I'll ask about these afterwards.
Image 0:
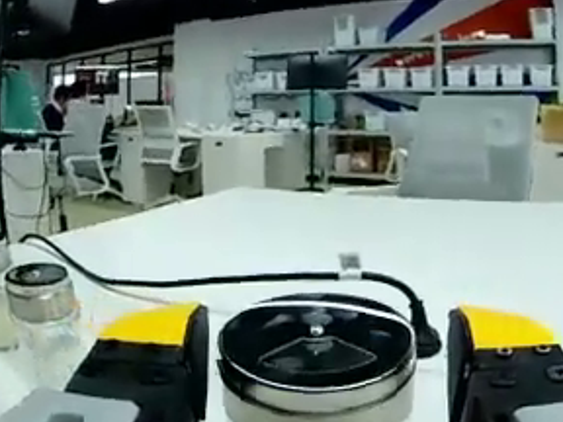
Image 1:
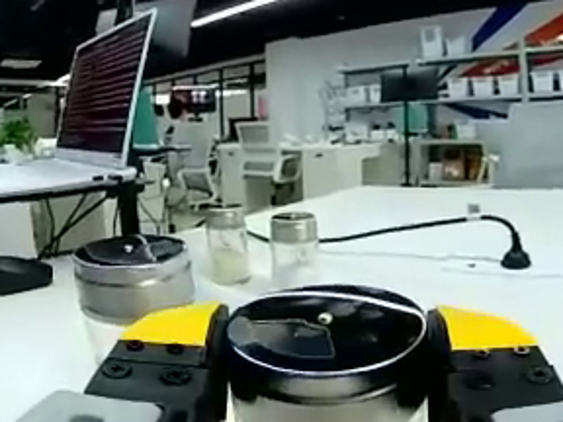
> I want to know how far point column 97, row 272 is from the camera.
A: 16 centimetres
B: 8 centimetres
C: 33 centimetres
A
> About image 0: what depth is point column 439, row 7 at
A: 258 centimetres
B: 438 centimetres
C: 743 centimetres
B
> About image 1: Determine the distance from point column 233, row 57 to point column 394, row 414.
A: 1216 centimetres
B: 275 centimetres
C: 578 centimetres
C
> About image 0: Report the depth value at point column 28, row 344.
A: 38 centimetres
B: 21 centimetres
B
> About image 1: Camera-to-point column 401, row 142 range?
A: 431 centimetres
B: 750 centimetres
A
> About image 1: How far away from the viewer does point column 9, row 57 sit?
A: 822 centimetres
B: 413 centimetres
B
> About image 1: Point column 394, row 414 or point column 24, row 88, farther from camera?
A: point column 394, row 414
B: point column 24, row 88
B
